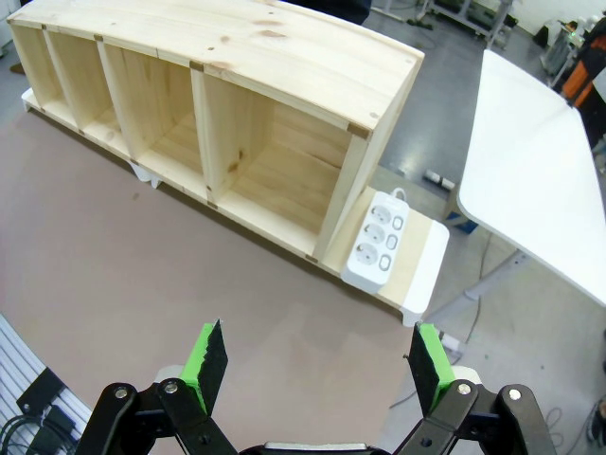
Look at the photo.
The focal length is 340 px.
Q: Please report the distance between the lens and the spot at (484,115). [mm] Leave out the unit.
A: 1006
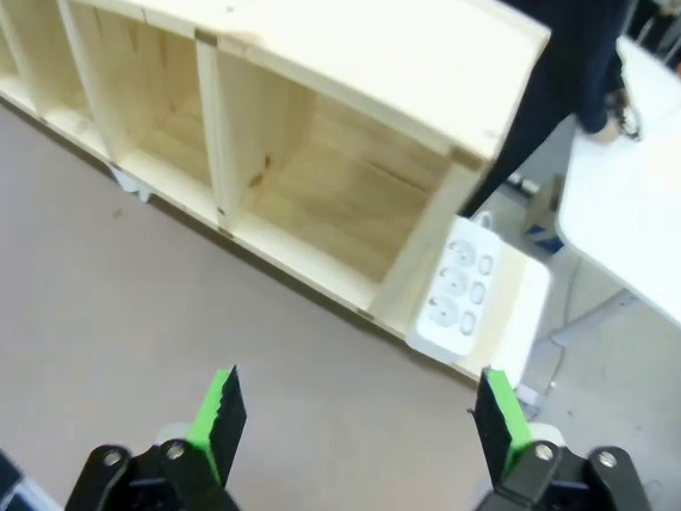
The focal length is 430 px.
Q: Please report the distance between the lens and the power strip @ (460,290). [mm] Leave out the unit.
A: 485
